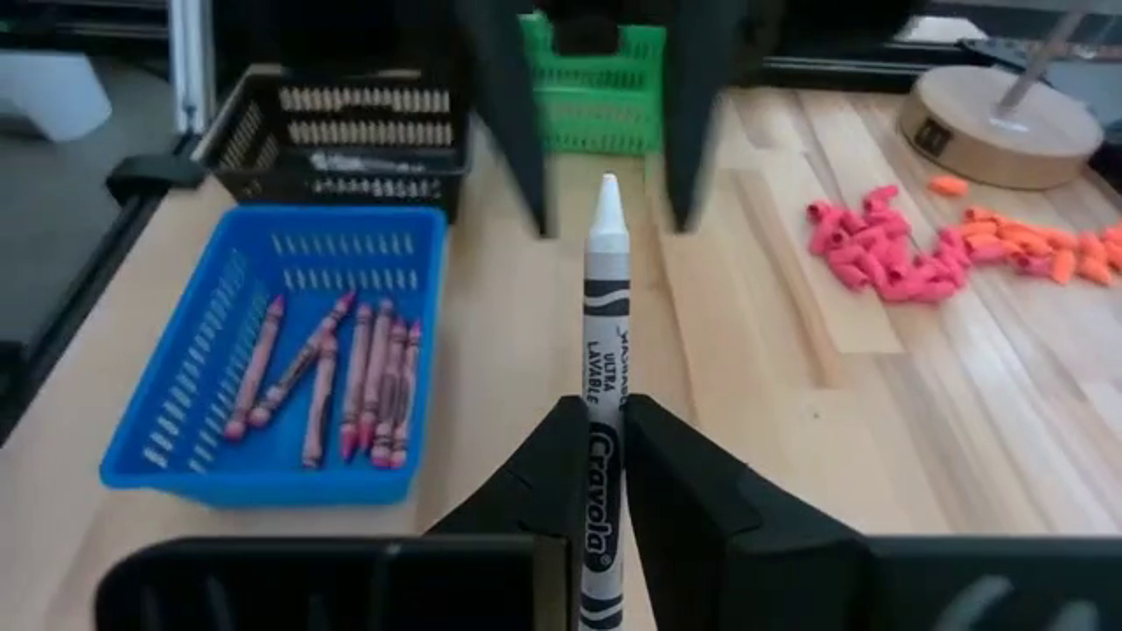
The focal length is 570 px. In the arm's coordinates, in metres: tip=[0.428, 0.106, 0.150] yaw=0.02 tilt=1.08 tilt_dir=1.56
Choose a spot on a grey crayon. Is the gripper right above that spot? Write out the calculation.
Grey crayon: pixel (603, 379)
Where the gripper would land: (614, 415)
Offset right in the picture ≈ -0.003 m
Offset up in the picture ≈ 0.001 m
Picture right, in the arm's axes = (cos(yaw), sin(yaw)) = (cos(0.02), sin(0.02)) = (1.000, 0.020)
Picture up, in the arm's axes = (-sin(yaw), cos(yaw)) = (-0.020, 1.000)
Move = offset right × picture right + offset up × picture up = -0.003 × (1.000, 0.020) + 0.001 × (-0.020, 1.000) = (-0.003, 0.001) m
Target = tip + move = (0.428, 0.106) + (-0.003, 0.001) = (0.425, 0.107) m
Distance to move = √((-0.003)² + 0.001²) = 0.003 m
Lined up (within 0.02 m)? 0.003 < 0.02, so yes
